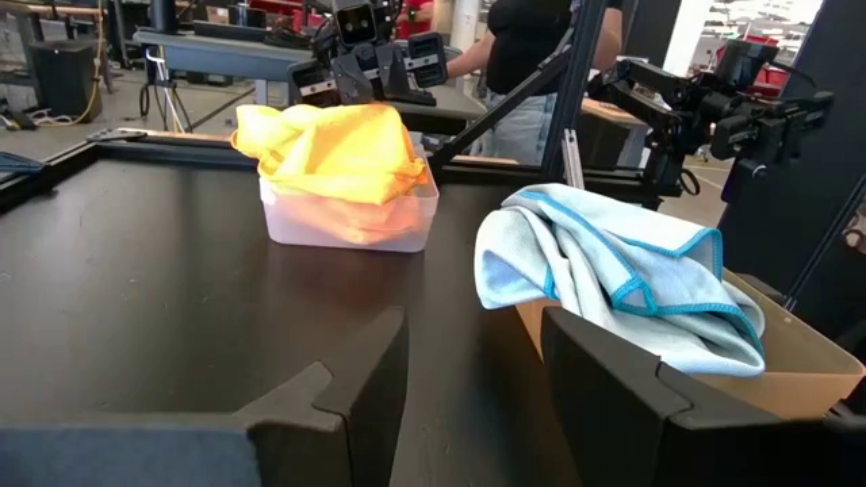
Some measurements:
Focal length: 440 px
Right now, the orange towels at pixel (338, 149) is 14.8 inches from the gripper tips.
